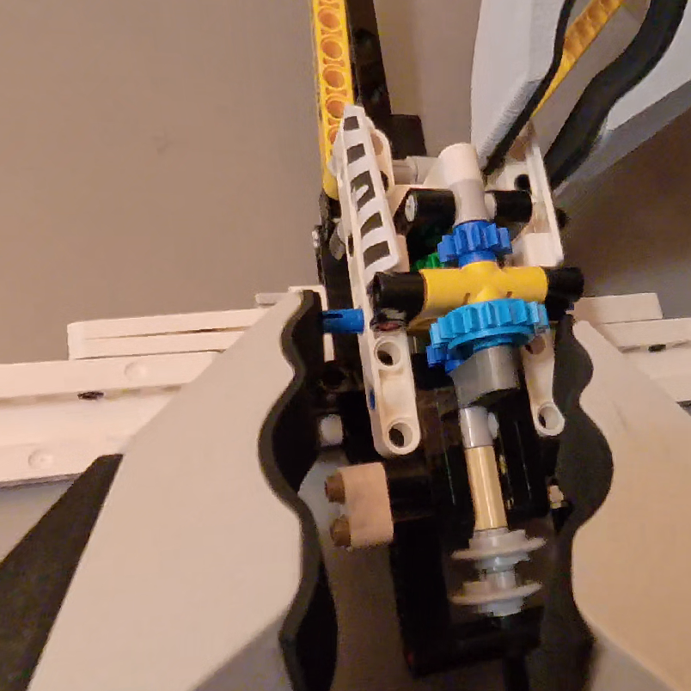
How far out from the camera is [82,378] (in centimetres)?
16.1

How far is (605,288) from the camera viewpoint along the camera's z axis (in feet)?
0.662

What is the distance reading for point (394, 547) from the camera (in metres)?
0.129

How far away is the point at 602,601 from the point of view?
6.9cm

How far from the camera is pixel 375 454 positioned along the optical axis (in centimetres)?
14.0

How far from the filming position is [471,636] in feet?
0.401

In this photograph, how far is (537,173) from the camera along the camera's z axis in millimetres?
141

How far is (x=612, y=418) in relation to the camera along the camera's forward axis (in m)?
0.096
